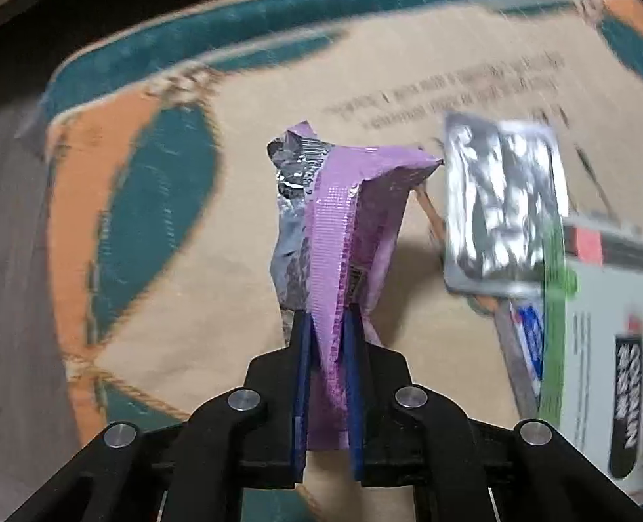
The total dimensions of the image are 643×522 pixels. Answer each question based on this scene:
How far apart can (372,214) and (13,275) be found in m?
0.542

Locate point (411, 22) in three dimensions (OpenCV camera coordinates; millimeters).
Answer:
(60, -156, 228)

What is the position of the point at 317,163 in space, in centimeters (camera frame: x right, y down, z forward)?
(-0.1, -3.2, 12.9)

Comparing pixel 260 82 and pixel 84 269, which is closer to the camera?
pixel 84 269

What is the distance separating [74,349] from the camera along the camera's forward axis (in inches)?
6.84

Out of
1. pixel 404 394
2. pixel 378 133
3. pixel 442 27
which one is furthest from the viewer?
pixel 442 27

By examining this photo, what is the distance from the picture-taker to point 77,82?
0.224 m

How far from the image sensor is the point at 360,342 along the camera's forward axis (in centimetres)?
9.7

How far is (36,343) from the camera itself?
413 mm

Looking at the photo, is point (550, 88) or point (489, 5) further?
point (489, 5)

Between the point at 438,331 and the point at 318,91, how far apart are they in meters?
0.144

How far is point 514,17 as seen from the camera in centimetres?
22.8

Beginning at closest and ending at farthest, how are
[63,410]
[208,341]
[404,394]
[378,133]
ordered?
[404,394] < [208,341] < [378,133] < [63,410]

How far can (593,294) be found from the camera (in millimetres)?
143

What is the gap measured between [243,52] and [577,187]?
0.214m

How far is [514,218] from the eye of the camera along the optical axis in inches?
7.13

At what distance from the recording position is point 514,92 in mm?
209

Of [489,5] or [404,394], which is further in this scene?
[489,5]

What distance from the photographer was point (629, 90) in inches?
8.10

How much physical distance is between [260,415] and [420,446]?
0.102ft

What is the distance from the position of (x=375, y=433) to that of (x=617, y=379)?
13.1 centimetres

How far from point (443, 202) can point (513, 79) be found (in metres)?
0.104

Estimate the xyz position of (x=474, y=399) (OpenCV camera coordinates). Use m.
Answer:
(0.067, 0.062, 0.162)
